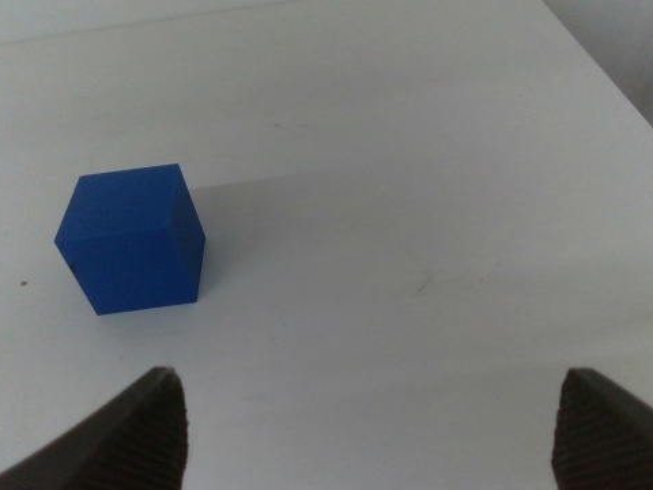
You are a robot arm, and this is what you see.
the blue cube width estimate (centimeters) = 7.5
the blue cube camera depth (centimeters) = 27.6
